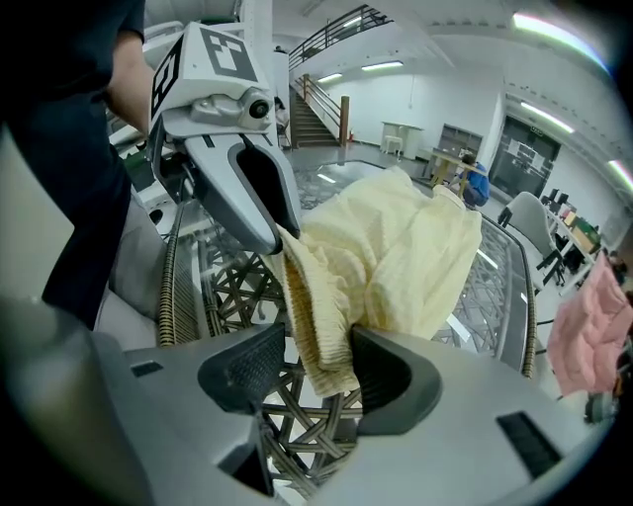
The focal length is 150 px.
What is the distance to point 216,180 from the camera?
82mm

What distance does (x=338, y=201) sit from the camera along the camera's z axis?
0.209 metres

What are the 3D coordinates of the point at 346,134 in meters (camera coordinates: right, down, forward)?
(0.737, -2.973, 3.155)

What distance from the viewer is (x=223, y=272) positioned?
0.167 m

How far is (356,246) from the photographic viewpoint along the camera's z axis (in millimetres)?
141

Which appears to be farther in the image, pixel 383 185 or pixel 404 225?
pixel 383 185

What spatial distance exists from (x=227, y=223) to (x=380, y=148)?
4.452 meters

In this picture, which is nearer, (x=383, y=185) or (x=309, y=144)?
(x=383, y=185)

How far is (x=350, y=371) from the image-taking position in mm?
85

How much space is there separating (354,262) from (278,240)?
6.5 centimetres

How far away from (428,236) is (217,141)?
0.771 feet

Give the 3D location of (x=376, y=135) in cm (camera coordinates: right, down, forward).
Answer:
(166.7, -332.6, 344.4)

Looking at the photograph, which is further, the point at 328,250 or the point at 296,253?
the point at 328,250

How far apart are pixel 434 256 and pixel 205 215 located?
0.377 m

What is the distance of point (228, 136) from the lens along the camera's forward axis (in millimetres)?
94

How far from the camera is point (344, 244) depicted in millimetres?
146

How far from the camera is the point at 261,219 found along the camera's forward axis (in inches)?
4.04

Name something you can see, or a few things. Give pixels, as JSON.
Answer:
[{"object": "ribbed waistband", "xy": [317, 316]}]
